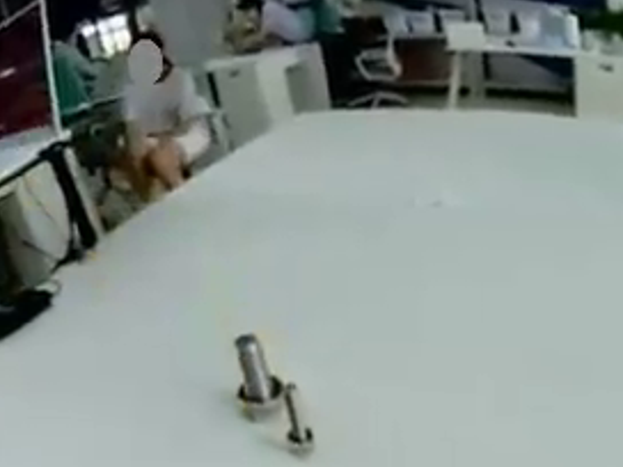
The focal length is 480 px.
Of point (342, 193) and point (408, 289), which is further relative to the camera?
point (342, 193)

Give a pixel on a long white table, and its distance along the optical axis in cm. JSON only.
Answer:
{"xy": [555, 298], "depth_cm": 43.6}

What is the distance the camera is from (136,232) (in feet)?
2.473

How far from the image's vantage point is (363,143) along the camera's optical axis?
995 millimetres

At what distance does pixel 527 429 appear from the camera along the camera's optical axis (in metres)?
0.303

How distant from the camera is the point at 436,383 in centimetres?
35.9

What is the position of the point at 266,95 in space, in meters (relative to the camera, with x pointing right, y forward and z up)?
(-0.320, 3.770, 1.112)

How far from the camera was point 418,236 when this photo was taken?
1.918 ft

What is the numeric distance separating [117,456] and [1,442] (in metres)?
0.139

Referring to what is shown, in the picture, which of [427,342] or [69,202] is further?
[69,202]

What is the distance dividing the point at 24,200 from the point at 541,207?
2333mm

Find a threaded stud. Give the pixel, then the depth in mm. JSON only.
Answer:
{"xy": [255, 376], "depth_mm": 347}

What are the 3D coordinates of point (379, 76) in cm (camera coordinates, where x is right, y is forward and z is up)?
(68.6, 452.6, 152.4)

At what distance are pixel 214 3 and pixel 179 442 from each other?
587.8cm

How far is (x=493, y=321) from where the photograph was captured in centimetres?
42.0

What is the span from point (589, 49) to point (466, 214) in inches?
119.57

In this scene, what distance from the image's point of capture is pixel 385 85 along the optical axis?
182.31 inches

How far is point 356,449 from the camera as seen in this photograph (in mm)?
311

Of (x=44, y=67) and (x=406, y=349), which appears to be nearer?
(x=406, y=349)
